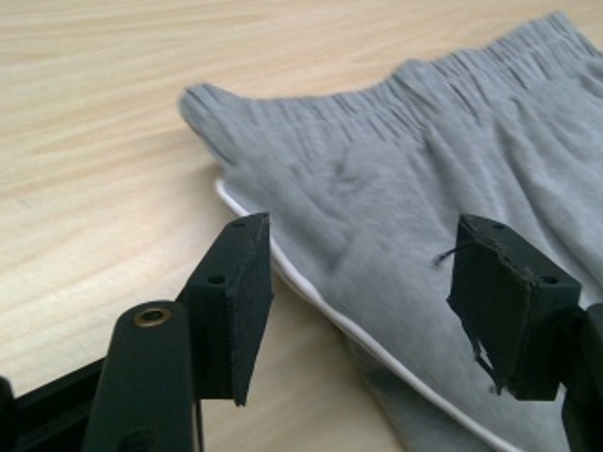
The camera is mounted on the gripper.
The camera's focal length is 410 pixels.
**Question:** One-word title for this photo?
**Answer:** Clothing

**Question:** Let me know the depth of the spot at (x=355, y=27). Measure in cm. Answer in a sentence.
**Answer:** In this image, the depth of the spot at (x=355, y=27) is roughly 27.0 cm.

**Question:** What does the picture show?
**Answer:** A black two-jawed gripper is over a grey garment with a gathered waistband and white piping, lying on a light wood-grain surface.

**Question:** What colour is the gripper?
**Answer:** The gripper is black.

**Question:** Is the camera more than 30 cm away from the shorts at (x=496, y=170)? Answer yes or no.
**Answer:** No.

